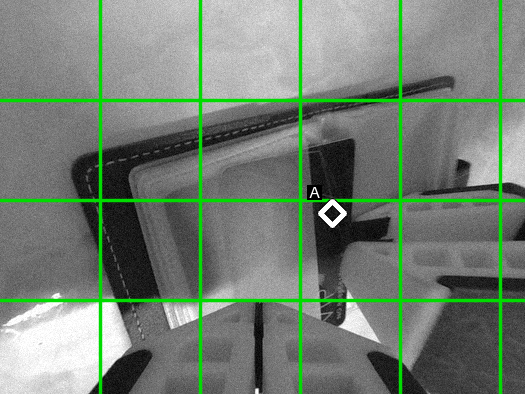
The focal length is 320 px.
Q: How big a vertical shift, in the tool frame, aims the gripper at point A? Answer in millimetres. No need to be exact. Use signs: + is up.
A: 13
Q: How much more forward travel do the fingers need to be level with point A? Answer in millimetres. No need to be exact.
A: 39
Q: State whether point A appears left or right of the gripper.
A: right
